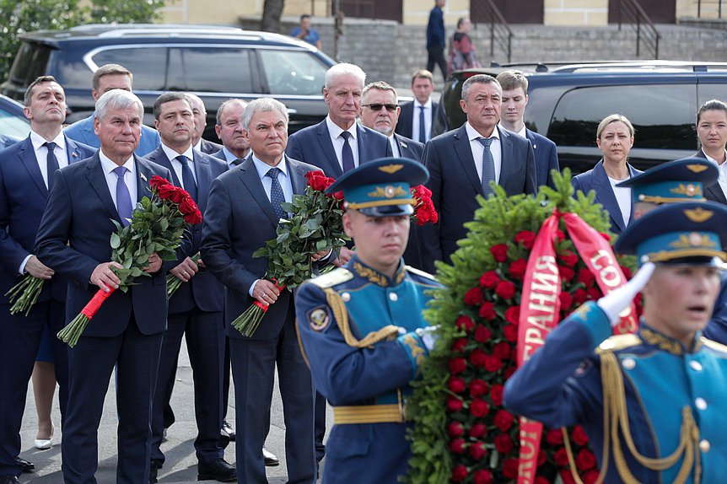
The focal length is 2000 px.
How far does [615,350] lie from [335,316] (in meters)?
1.46

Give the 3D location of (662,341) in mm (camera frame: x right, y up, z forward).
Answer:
(833, -276, 5577)

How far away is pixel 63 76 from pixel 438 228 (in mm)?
11520

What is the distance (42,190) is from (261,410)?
211cm

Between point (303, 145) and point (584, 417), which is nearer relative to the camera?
point (584, 417)

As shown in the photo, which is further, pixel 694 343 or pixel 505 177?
pixel 505 177

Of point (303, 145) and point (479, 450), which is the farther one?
point (303, 145)

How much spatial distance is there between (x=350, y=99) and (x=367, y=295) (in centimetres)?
582

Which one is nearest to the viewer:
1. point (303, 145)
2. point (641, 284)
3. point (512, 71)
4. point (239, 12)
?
point (641, 284)

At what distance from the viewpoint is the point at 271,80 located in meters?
25.0

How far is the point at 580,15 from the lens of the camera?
47783 millimetres

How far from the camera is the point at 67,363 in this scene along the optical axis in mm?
12260

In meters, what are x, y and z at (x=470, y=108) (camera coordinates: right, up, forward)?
(0.70, 0.87, 13.04)

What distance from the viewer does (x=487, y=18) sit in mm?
47428

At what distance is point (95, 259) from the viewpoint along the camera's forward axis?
1060 centimetres

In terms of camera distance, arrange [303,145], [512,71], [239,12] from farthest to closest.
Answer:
[239,12] > [512,71] > [303,145]

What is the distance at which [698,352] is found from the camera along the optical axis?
567 cm

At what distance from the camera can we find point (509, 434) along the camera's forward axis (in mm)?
6171

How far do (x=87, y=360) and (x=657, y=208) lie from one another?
5531 millimetres

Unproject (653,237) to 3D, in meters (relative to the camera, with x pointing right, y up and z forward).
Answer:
(0.80, 0.01, 5.56)

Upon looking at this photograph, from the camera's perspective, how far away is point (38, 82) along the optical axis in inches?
505

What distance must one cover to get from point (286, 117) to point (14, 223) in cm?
189

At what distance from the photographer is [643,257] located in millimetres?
5556
